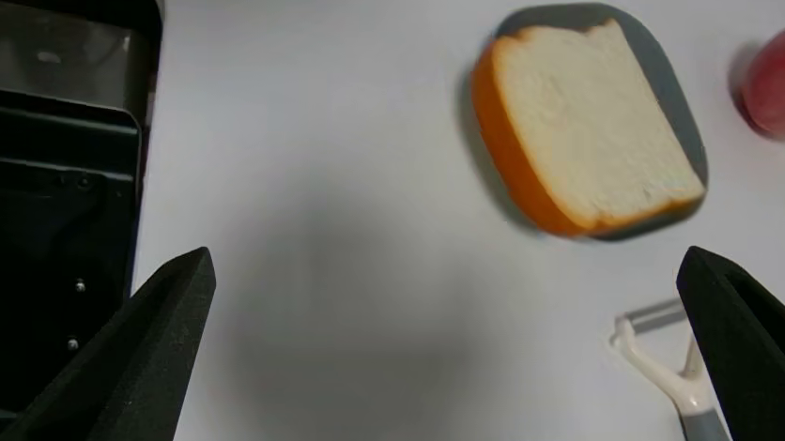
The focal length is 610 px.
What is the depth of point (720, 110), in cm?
43.0
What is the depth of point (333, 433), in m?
0.262
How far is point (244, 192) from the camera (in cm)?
26.9
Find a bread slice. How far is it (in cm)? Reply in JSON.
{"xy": [580, 142], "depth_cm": 30.7}
